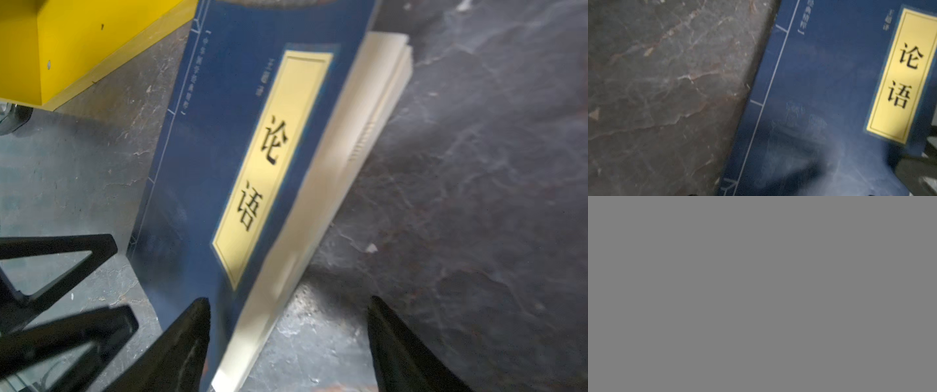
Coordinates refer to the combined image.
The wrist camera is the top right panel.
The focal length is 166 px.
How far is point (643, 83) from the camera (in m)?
0.095
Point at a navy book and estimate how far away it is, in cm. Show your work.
Pixel: (823, 83)
Edge pixels: (755, 77), (928, 133)
Apparent size = √((928 - 755)² + (133 - 77)²) = 182 px
Physical size ≈ 13.1 cm
Distance = focal length · physical size / apparent size = 166 · 13.1 / 182 = 11.9 cm
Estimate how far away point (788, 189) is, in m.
0.114
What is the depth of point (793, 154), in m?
0.114
